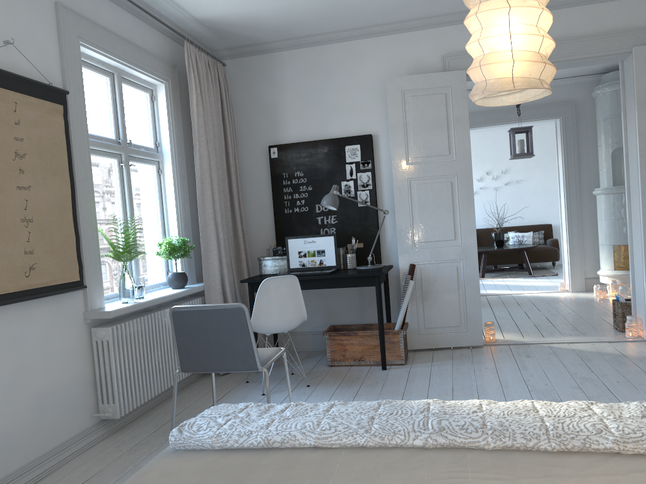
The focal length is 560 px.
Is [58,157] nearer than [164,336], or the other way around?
[58,157]

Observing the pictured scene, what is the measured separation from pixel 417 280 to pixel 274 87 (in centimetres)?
217

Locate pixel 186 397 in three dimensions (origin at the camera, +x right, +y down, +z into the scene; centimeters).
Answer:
(-97, 104, 397)

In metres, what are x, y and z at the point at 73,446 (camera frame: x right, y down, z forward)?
(-1.36, 1.06, 3.05)

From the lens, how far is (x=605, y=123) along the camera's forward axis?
688 cm

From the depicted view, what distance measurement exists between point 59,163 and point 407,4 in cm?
288

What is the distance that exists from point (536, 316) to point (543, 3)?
14.5 ft

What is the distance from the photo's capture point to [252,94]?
5.16 meters

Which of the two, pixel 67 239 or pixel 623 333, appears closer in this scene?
pixel 67 239

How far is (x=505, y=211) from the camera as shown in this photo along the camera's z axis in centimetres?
1141

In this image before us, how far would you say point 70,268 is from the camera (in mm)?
3103

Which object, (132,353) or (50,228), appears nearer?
(50,228)

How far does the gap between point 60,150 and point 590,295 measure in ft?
20.7

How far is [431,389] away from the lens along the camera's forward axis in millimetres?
3728

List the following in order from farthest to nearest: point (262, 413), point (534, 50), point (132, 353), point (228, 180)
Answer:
point (228, 180), point (132, 353), point (534, 50), point (262, 413)

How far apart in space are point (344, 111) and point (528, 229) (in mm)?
7291

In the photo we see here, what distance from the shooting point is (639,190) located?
450cm

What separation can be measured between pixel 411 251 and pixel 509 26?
9.23 feet

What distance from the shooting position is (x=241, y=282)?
4469 millimetres

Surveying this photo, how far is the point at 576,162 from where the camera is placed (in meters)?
7.33

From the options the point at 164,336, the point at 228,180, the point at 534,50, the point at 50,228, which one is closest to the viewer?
the point at 534,50

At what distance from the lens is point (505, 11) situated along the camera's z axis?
207 centimetres

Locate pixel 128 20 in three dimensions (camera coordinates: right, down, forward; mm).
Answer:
(-1367, -1630, 3930)
